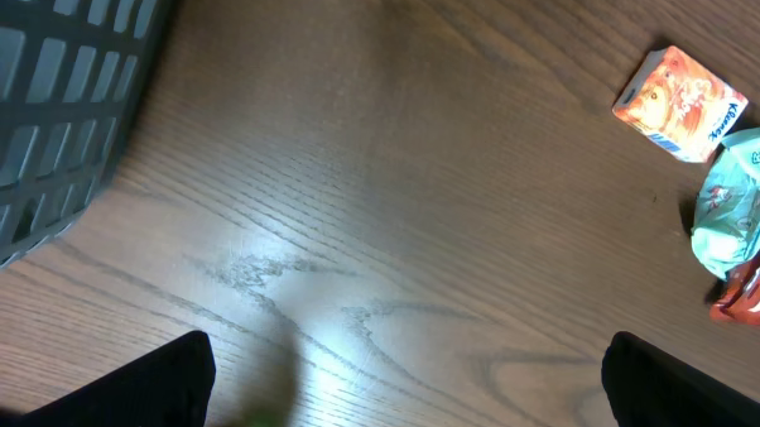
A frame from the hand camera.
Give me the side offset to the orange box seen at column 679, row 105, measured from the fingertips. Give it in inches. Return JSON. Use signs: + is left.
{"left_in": -7.5}
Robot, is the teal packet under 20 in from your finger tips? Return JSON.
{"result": true}
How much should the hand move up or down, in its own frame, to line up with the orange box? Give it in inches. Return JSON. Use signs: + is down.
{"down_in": -0.5}
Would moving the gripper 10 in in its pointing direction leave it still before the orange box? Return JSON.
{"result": false}
